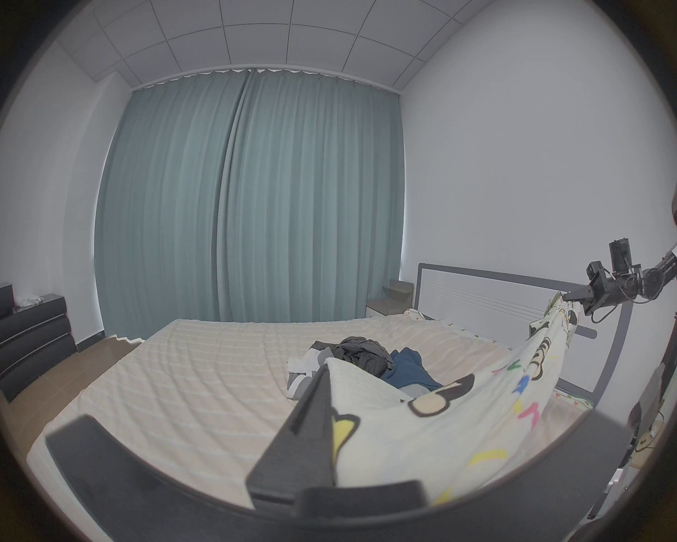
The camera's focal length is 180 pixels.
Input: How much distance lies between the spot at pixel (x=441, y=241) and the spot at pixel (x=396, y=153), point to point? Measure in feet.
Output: 3.6 ft
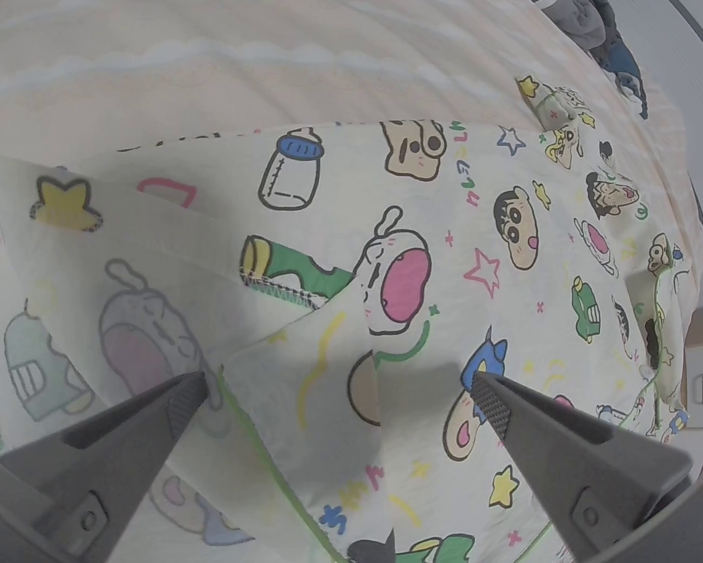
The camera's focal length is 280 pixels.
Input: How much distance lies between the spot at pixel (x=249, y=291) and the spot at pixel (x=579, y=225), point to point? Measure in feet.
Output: 0.8 ft
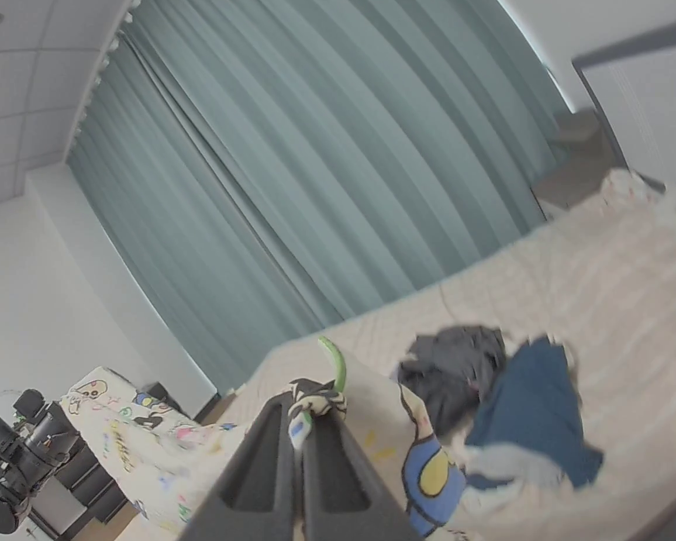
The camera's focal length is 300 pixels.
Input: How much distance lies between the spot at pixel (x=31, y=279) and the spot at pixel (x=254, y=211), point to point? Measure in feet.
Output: 7.6 ft
